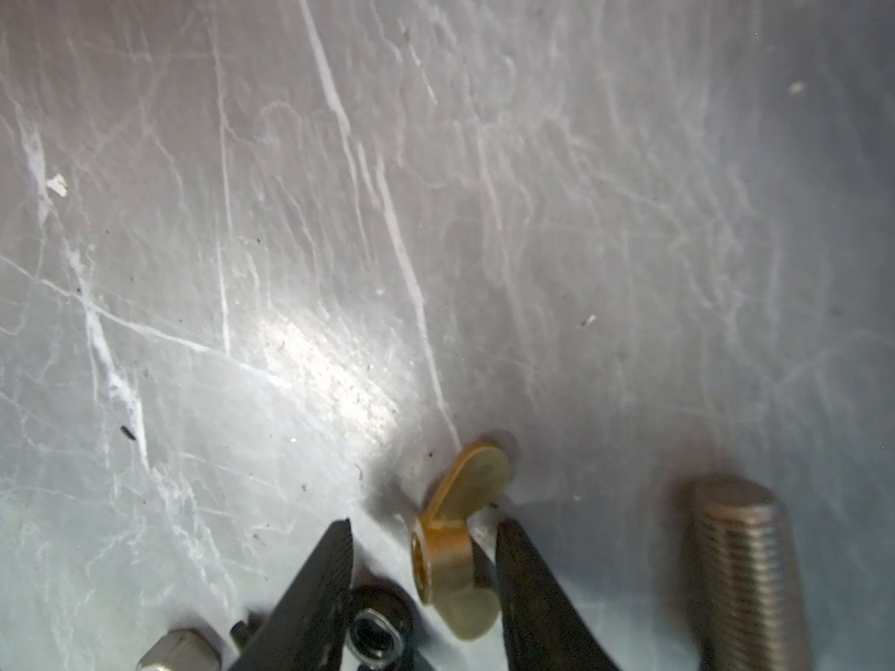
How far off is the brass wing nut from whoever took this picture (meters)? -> Approx. 0.085 metres
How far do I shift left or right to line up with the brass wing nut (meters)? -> 0.009 metres right
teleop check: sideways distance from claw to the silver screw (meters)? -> 0.062 metres right
